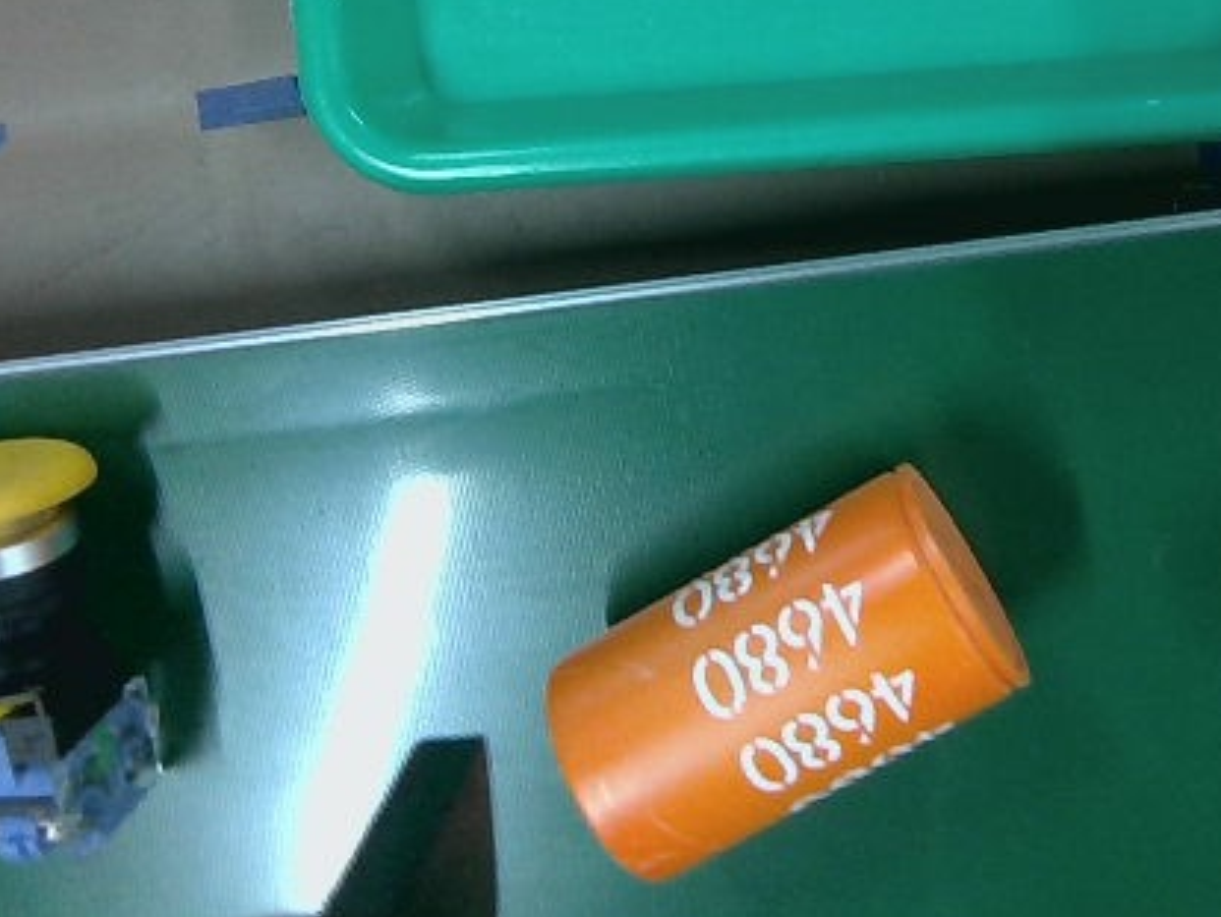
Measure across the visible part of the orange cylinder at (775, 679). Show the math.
Real size ≈ 4.5 cm
Edges: (715, 571), (836, 787)
Apparent size = √((836 − 715)² + (787 − 571)²) = 248 px
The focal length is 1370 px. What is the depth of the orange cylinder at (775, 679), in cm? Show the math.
Depth = focal length × real size / apparent size = 1370 × 4.5 / 248 = 24.9 cm
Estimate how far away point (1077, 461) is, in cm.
27.3
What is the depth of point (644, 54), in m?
0.334
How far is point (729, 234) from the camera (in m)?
0.340
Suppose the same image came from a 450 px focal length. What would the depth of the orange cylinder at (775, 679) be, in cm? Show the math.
Depth = focal length × real size / apparent size = 450 × 4.5 / 248 = 8.2 cm
